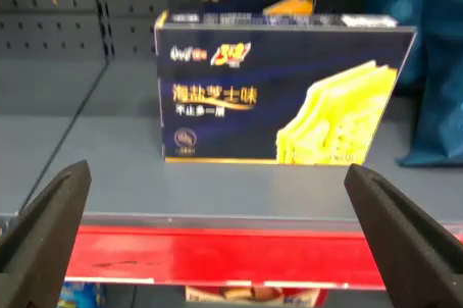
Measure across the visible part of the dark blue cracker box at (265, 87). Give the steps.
True size ≈ 16.3 cm
Edges: (158, 86), (391, 90)
Size in the image = √((391 - 158)² + (90 - 86)²) = 233 px
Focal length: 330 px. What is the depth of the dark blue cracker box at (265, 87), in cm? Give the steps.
Distance from the camera = focal length · true size / size in the image = 330 · 16.3 / 233 = 23.1 cm
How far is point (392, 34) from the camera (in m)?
0.20
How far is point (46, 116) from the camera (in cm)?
34.4
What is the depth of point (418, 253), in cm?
8.3
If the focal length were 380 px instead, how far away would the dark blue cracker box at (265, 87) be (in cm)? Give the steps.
Distance from the camera = focal length · true size / size in the image = 380 · 16.3 / 233 = 26.6 cm
